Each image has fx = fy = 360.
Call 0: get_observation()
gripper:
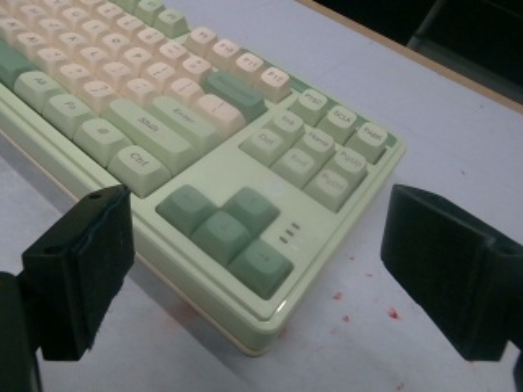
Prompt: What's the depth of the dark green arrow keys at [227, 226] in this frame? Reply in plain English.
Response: The camera sees the dark green arrow keys at [227, 226] at a depth of 13.8cm.

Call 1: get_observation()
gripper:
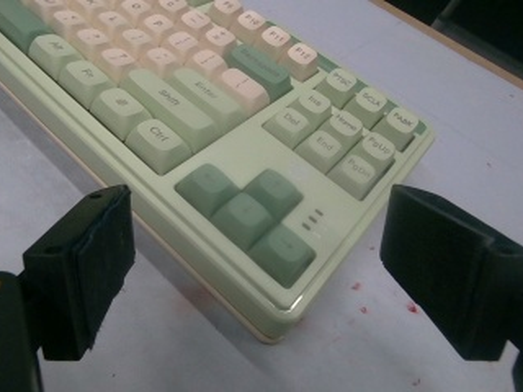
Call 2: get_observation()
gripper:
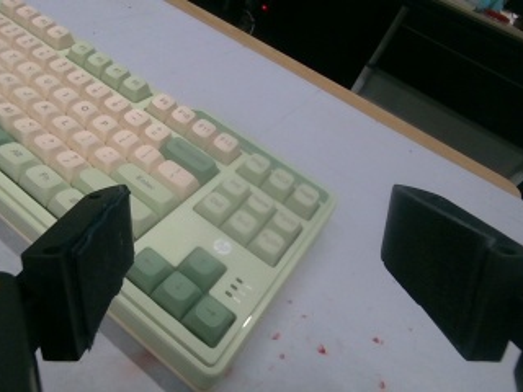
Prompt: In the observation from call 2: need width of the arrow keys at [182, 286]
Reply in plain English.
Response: The real width of the arrow keys at [182, 286] is roughly 1.7cm.

